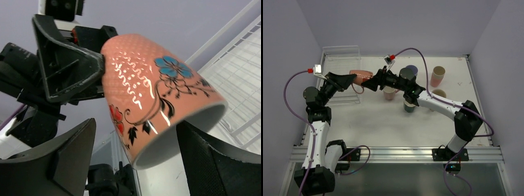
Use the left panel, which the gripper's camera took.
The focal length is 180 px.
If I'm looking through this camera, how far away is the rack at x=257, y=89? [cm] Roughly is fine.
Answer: approx. 43 centimeters
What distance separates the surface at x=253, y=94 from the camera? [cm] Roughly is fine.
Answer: approx. 43 centimeters
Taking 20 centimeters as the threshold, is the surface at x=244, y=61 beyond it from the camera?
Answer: yes
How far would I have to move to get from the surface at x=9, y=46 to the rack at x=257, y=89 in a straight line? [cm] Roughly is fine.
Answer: approx. 51 centimeters
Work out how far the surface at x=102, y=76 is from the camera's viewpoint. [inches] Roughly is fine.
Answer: approx. 6 inches
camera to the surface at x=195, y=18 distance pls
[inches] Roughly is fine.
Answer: approx. 21 inches
